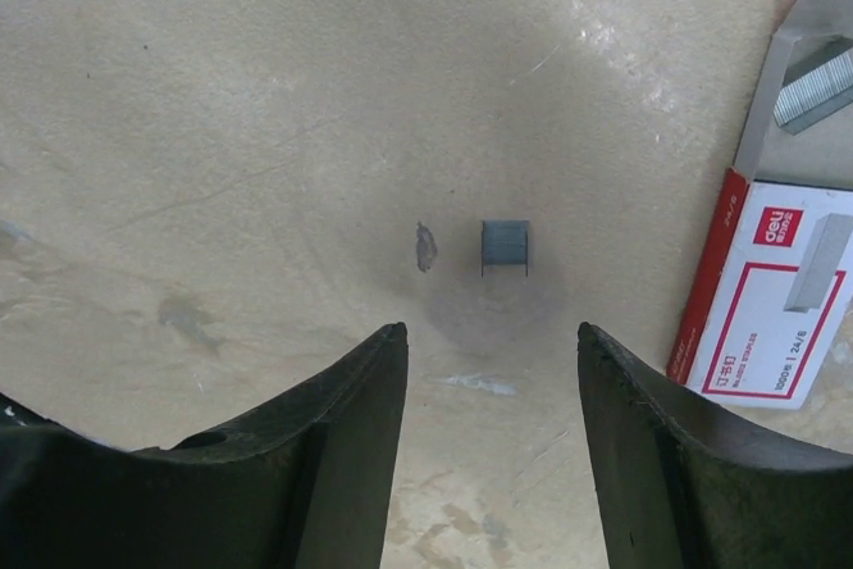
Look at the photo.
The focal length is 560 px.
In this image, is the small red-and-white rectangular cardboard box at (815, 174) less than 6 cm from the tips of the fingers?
no
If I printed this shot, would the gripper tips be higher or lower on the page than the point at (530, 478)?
higher
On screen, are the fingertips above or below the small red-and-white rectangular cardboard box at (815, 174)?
below
